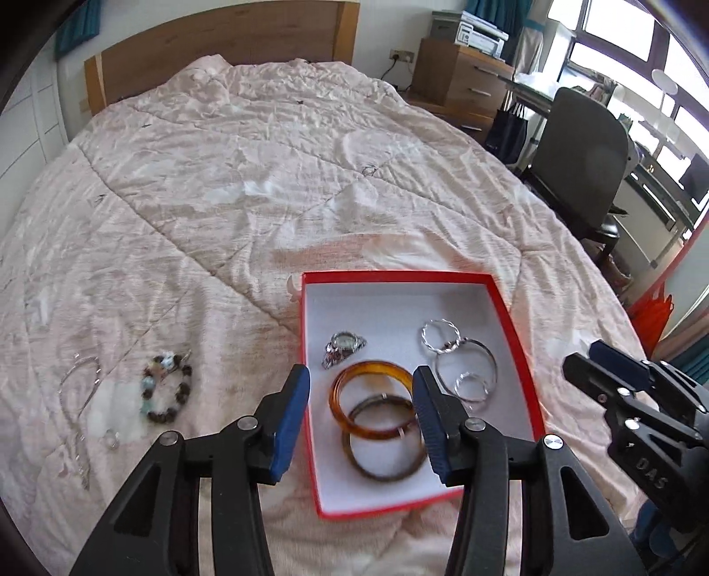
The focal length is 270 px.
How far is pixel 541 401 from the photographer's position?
23.1 centimetres

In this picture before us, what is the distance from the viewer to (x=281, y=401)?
0.09 meters

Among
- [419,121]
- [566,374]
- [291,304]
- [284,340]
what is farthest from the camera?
[419,121]

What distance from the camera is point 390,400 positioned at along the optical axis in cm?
21.7

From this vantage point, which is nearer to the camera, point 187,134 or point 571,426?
point 571,426

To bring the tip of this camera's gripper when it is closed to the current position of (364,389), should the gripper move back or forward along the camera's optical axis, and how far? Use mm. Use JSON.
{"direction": "forward", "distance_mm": 96}

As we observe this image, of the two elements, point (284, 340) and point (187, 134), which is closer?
point (284, 340)

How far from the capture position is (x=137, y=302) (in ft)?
0.75

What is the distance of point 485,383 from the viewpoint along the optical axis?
24.3 centimetres

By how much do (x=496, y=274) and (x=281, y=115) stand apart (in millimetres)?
638

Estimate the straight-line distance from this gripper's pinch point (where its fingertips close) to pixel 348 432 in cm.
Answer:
8.5

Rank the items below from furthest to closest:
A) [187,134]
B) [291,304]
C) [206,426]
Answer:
[187,134], [291,304], [206,426]

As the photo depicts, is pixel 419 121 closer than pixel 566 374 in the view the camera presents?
No

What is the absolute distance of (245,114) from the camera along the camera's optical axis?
561 mm

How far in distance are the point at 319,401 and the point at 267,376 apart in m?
0.05

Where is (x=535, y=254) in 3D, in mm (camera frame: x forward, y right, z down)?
(352, 268, -71)

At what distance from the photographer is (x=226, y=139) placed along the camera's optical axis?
46.5 centimetres

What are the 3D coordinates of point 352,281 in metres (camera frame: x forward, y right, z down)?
(0.258, -0.008, -0.019)

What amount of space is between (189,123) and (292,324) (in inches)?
28.30

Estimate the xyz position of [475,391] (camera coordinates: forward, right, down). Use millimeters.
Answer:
(239, 112, 87)

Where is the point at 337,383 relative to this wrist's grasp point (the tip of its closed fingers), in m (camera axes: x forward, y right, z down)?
(0.085, -0.018, 0.033)

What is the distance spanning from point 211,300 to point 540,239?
0.48 meters

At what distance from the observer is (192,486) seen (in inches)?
2.04

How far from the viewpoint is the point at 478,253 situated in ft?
1.08

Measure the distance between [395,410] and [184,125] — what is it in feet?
2.76

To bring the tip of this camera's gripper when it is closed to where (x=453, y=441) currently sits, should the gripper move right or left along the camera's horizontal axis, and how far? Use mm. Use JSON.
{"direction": "right", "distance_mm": 26}

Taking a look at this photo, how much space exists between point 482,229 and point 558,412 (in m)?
0.27
